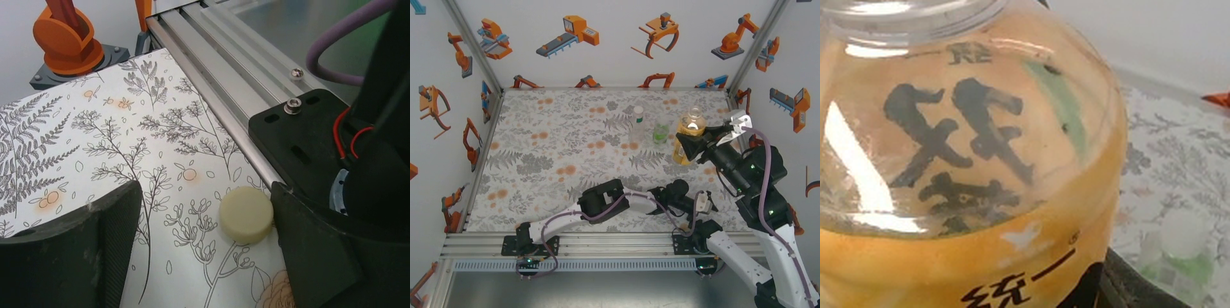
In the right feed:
Query: How far does the camera sit from pixel (942, 271)?
A: 7.7 centimeters
B: 11.0 centimeters
Result: A
Query: Depth of the yellow-orange bottle at pixel (950, 194) from the viewer?
A: 3.9 centimeters
B: 7.6 centimeters
Result: B
Query: Compute the depth of pixel (1028, 283) in camera coordinates.
A: 4.0 centimeters
B: 8.4 centimeters
C: 17.7 centimeters
Result: B
Query: What's the depth to pixel (1071, 18)?
A: 85.0 centimeters
B: 53.2 centimeters
Result: A
Query: Pixel (967, 255) — depth?
A: 26.2 centimeters
B: 14.2 centimeters
C: 7.7 centimeters
Result: C
Query: Are the camera and pixel (890, 43) separated by more than 3.7 centimeters?
A: No
B: Yes
Result: B
Query: how far away is the yellow-orange bottle at pixel (950, 194) from pixel (890, 43)
A: 1.0 centimeters
B: 2.1 centimeters
C: 0.2 centimeters
D: 0.5 centimeters
Result: B
